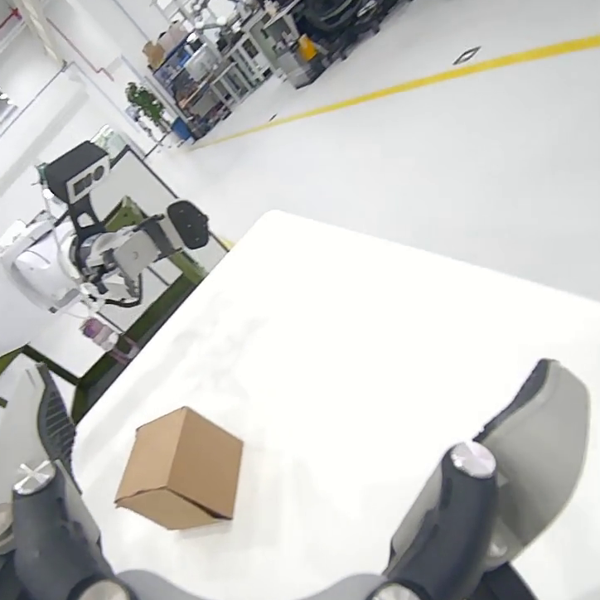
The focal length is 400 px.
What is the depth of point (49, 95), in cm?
567.7
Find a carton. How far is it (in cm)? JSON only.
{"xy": [180, 479], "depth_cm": 33.8}
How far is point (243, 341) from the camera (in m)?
0.531
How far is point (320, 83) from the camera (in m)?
3.182
